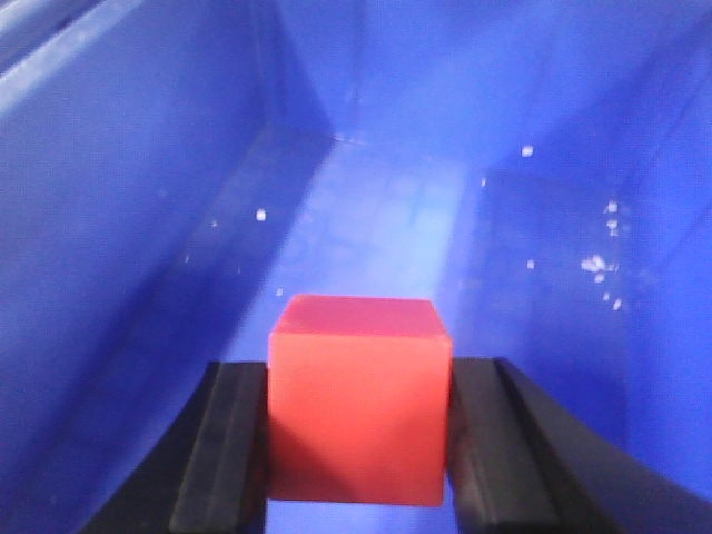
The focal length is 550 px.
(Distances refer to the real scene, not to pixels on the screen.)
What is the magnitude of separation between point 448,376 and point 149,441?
0.256 m

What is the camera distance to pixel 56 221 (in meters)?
0.265

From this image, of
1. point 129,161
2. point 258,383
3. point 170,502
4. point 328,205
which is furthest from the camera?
point 328,205

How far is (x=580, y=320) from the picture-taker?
1.196 ft

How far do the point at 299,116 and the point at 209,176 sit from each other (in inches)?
4.20

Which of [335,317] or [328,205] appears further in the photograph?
[328,205]

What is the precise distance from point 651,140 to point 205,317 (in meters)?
0.326

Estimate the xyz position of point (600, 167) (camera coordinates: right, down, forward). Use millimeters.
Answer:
(189, -62, 430)

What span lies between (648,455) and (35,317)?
32.3cm

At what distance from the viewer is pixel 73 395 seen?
308 mm

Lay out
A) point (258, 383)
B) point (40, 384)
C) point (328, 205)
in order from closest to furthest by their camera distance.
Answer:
1. point (258, 383)
2. point (40, 384)
3. point (328, 205)

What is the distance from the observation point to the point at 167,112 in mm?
336

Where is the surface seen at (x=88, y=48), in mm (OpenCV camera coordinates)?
(-126, -94, 263)

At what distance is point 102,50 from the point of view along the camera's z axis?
27.2 centimetres

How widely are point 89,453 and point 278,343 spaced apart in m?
0.253

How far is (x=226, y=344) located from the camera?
34.4cm

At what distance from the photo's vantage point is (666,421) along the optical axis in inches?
11.50

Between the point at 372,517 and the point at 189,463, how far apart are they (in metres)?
0.228

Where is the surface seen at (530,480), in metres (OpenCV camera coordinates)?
(0.025, 0.033, 0.079)

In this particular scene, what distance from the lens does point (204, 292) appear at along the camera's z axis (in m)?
0.368

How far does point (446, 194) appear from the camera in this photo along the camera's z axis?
0.438 meters

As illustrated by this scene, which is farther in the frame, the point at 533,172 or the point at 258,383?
the point at 533,172

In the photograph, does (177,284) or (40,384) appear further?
(177,284)
